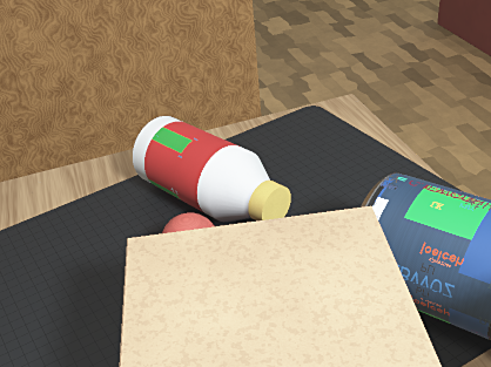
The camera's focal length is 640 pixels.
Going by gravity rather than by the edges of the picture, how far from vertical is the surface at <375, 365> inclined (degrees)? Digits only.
90
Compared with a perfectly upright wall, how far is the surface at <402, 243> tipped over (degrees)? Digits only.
38
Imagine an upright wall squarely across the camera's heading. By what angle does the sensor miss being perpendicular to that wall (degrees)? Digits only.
55
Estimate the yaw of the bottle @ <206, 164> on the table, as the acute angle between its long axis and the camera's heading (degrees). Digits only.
43
